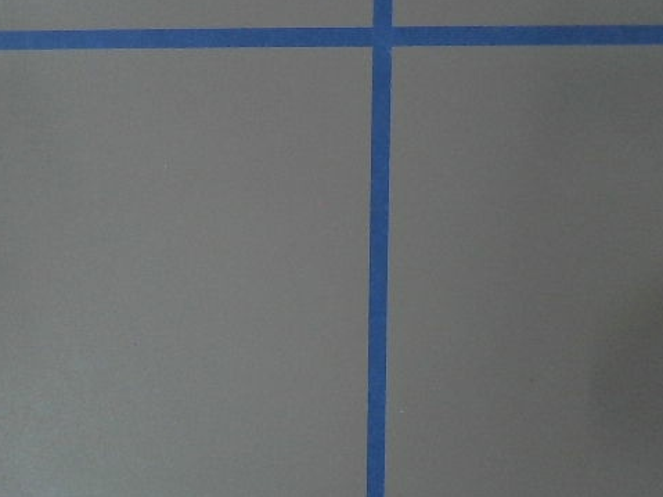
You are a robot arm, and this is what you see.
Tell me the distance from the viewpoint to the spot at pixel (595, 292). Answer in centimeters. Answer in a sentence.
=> The spot at pixel (595, 292) lies at roughly 34.7 cm from the camera.
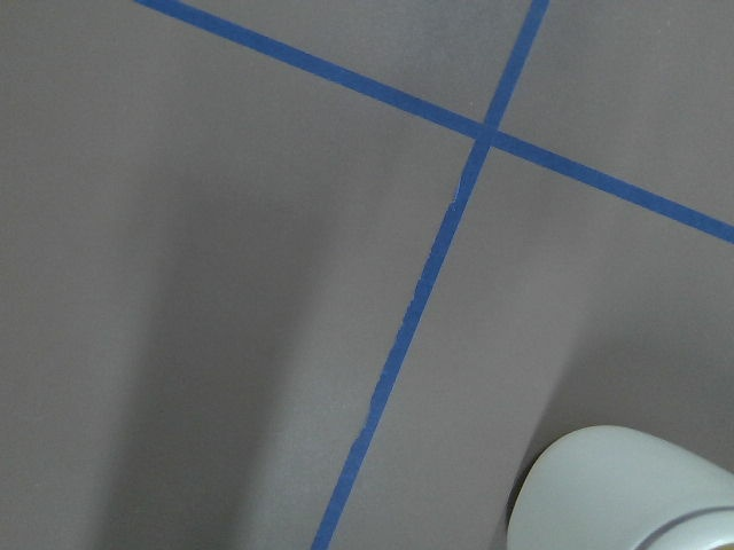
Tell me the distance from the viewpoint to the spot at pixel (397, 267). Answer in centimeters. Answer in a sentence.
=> The spot at pixel (397, 267) lies at roughly 32.6 cm from the camera.
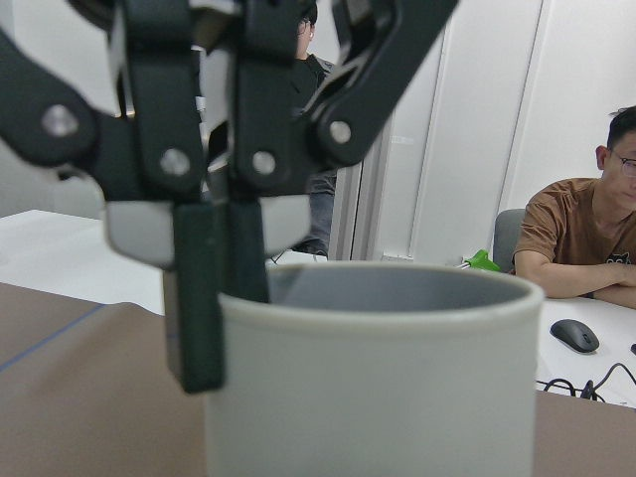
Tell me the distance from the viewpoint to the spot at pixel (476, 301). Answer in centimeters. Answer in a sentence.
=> The spot at pixel (476, 301) lies at roughly 15.4 cm from the camera.
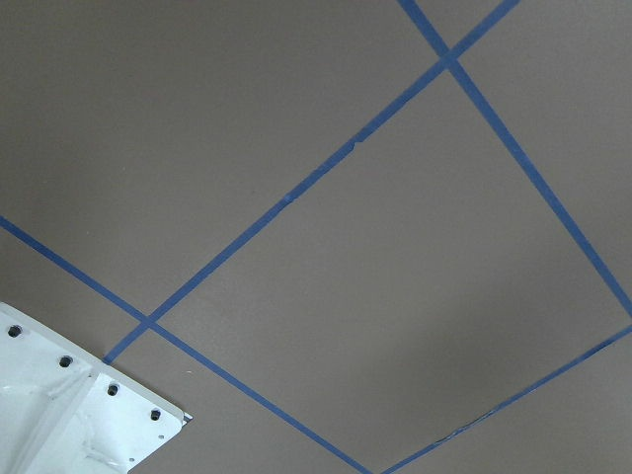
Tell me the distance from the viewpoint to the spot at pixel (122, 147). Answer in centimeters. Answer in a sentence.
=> The spot at pixel (122, 147) lies at roughly 40.1 cm from the camera.
